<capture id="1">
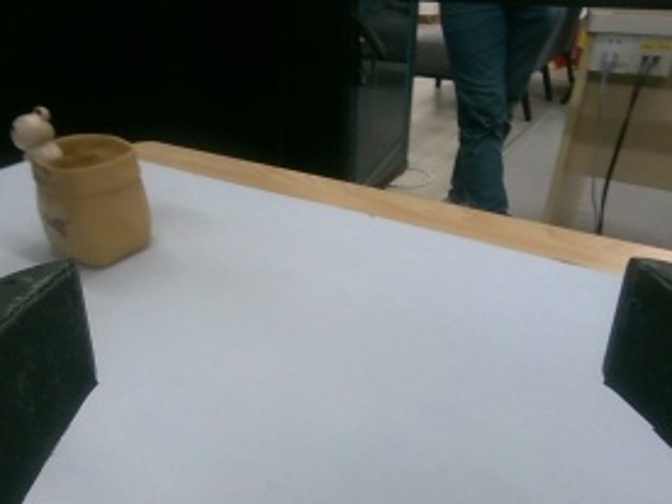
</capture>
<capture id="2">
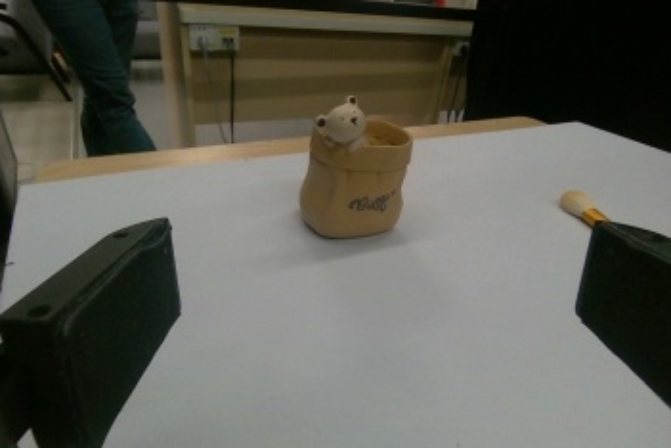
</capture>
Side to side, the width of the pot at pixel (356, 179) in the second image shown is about 7.5 centimetres.
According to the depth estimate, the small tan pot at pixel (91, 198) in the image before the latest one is 36.3 centimetres from the camera.
